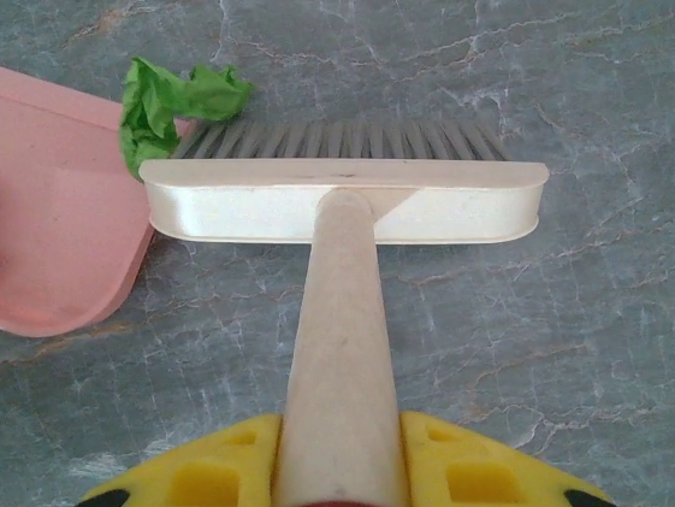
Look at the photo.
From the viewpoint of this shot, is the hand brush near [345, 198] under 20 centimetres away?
yes

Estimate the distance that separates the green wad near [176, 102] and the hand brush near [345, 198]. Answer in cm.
roughly 9.6 centimetres

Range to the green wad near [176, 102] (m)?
roughly 0.206 metres

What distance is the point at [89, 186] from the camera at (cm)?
roughly 25.4 centimetres

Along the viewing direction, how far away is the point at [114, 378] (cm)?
roughly 24.9 centimetres

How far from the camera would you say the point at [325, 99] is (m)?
roughly 0.251 metres

